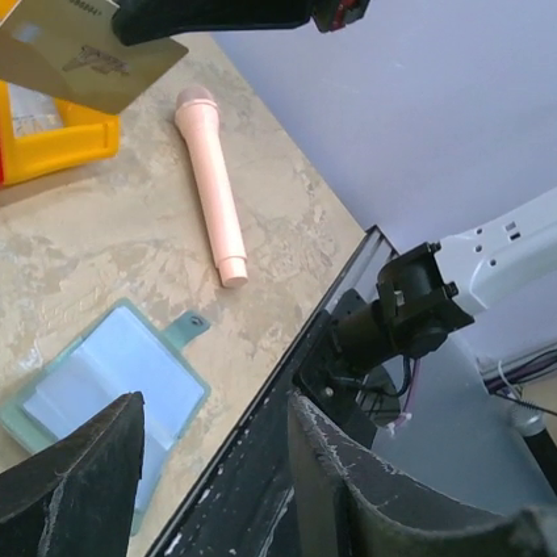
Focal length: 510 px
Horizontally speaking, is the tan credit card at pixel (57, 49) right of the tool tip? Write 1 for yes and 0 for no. 0
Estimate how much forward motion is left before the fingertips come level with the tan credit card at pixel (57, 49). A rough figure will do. About 13 cm.
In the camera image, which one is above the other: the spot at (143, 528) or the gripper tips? The gripper tips.
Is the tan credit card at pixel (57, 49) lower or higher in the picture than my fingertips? Higher.
